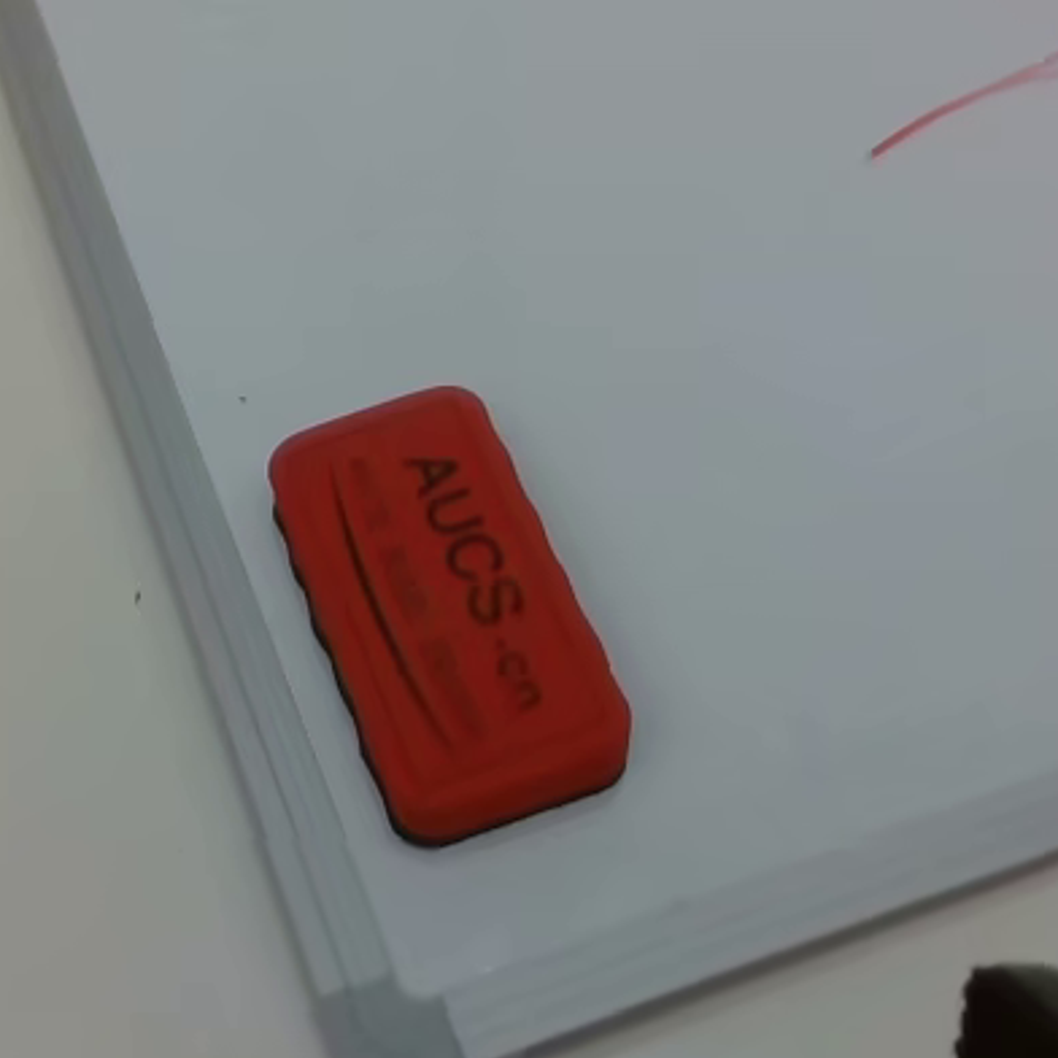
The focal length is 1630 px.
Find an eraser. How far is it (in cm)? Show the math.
Pixel: (452, 611)
Edge pixels: (370, 407), (528, 812)
Span in the image = √((528 − 370)² + (812 − 407)²) = 435 px
Physical span ≈ 10.5 cm
Depth = focal length × physical span ÷ span in the image = 1630 × 10.5 ÷ 435 = 39.3 cm
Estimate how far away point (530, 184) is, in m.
0.47
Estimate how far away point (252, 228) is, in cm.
46.3
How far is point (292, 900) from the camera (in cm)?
35.5
